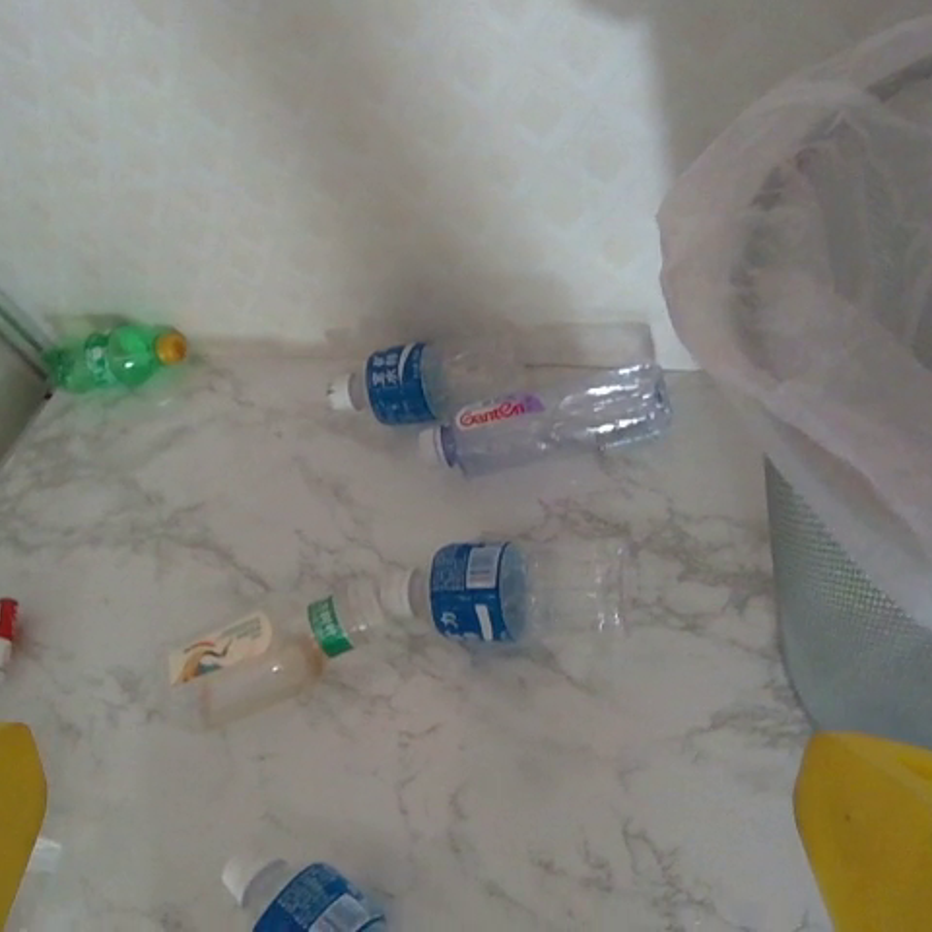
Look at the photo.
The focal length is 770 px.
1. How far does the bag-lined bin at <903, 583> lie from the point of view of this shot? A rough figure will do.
18 cm
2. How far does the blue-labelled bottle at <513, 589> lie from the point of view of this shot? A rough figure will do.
48 cm
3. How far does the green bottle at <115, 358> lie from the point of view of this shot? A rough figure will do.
77 cm
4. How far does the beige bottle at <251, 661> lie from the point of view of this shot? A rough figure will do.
50 cm
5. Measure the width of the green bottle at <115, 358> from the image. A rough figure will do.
6 cm
